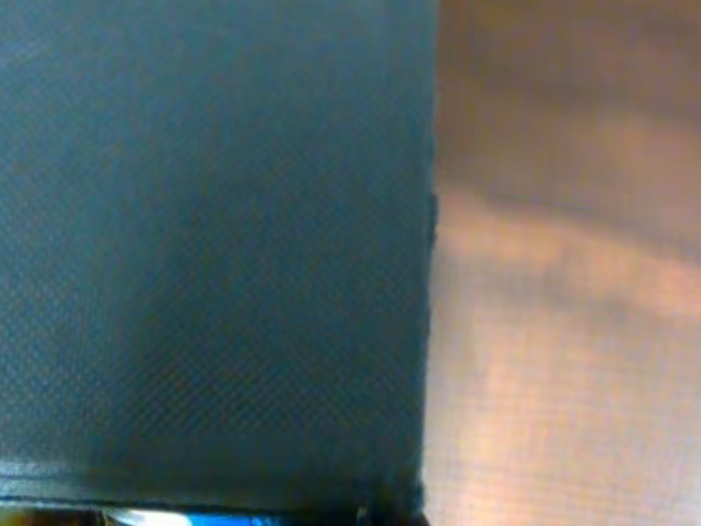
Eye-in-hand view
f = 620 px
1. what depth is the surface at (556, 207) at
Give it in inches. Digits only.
5.7
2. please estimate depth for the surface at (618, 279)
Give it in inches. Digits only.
5.9
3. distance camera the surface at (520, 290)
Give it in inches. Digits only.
5.9
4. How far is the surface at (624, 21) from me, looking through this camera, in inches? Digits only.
5.3
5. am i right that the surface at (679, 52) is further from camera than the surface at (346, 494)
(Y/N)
Y.
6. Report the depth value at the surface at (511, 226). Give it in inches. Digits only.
5.7
